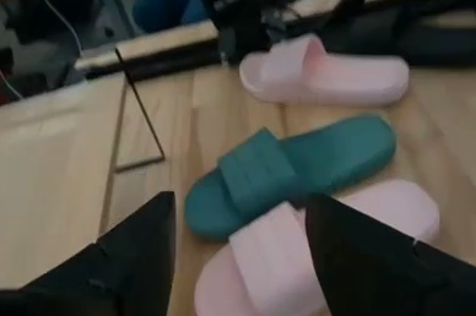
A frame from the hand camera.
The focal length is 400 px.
Input: How far should you strafe to line up with the teal slide?
Output: 5.8 cm right
Input: Along the gripper's pointing direction, how far is the fingertip plane from the teal slide?
Output: 29.7 cm
